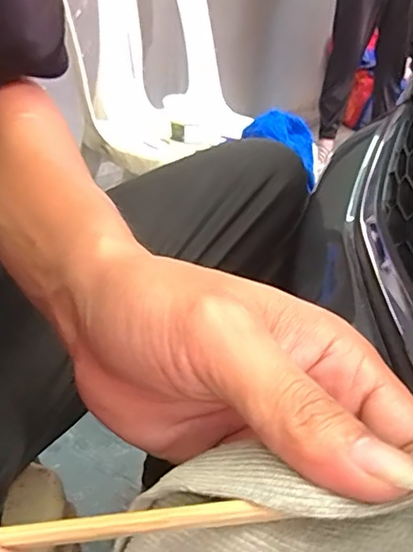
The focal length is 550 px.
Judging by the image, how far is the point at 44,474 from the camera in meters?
0.551

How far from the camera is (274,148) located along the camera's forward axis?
565mm

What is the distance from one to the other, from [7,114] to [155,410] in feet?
0.690

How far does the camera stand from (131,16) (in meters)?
1.124

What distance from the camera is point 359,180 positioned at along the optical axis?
1.851 feet

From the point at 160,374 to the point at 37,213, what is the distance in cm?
12.9

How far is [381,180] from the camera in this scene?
0.540 meters

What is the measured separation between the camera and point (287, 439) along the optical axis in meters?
0.138

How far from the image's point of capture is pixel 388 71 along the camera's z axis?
2136 millimetres

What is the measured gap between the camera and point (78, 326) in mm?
208

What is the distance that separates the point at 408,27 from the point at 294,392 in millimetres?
2156

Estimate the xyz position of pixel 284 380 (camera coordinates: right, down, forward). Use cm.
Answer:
(2.1, 2.9, 14.7)

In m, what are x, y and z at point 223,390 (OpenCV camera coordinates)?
(0.005, 0.033, 0.153)

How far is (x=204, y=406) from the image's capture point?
19.8 cm

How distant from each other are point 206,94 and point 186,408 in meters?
1.054

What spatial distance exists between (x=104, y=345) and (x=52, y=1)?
24.2 cm

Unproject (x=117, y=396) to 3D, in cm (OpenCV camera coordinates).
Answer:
(-3.2, 4.6, 20.2)

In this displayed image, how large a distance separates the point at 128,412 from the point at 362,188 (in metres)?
0.424
